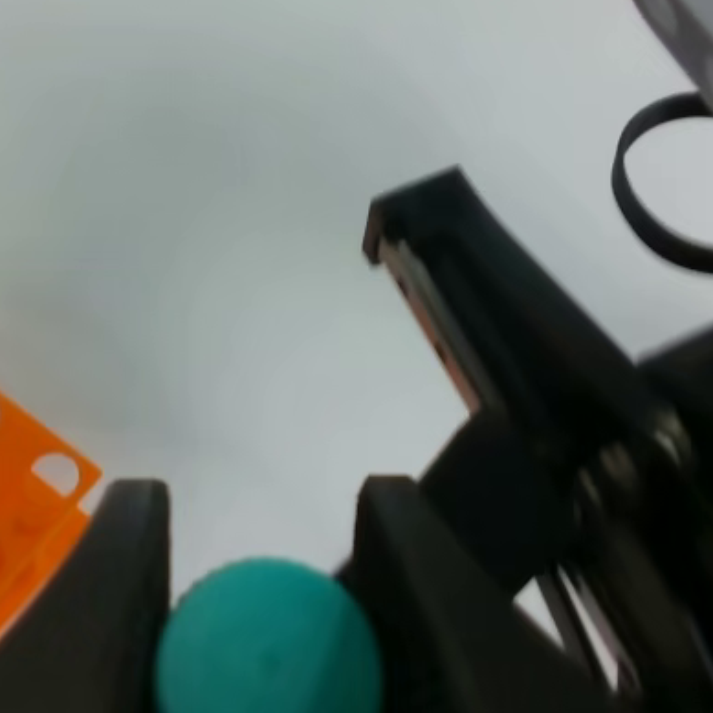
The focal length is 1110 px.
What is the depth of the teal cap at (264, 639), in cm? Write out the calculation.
Actual span ≈ 2.0 cm
Edges: (160, 639), (376, 639)
Apparent span = 376 - 160 = 216 px
Depth = focal length × actual span / apparent span = 1110 × 2.0 / 216 = 10.3 cm
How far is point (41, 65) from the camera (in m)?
0.508
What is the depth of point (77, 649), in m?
0.086
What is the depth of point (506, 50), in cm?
57.3
